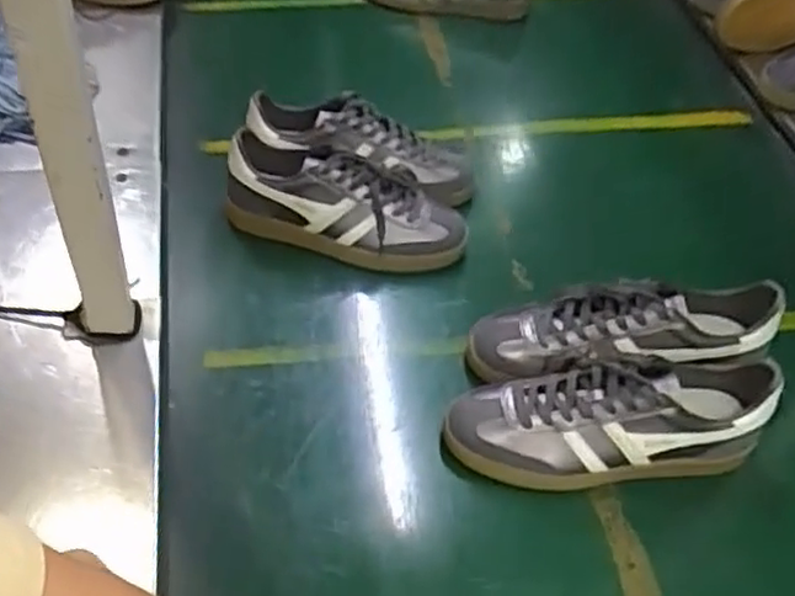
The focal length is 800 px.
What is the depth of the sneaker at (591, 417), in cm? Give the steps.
Edge pixels: (441, 442), (781, 400)
Actual size parallel to the image plane ~ 29.5 cm
Apparent size = sqrt((781 - 441)**2 + (442 - 400)**2) = 343 px
Depth = focal length * actual size / apparent size = 800 * 29.5 / 343 = 68.8 cm
